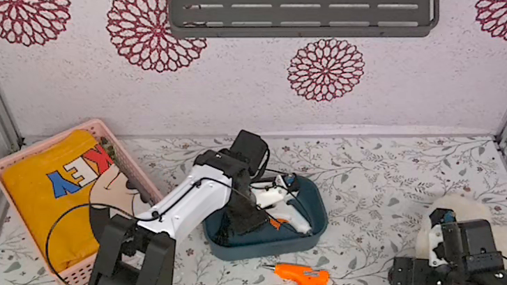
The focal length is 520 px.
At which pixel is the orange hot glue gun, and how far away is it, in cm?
(308, 281), 97.9 cm
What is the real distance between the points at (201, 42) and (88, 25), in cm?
23.3
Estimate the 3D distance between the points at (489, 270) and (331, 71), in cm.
61.6
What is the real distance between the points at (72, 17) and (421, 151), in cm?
82.9
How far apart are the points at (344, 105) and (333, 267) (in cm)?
41.6
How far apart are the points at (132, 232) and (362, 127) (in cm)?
78.6
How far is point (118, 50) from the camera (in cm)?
110.3
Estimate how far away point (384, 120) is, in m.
1.266
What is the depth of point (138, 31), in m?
1.070
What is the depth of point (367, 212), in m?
1.107
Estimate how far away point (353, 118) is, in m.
1.255
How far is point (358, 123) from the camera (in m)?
1.279
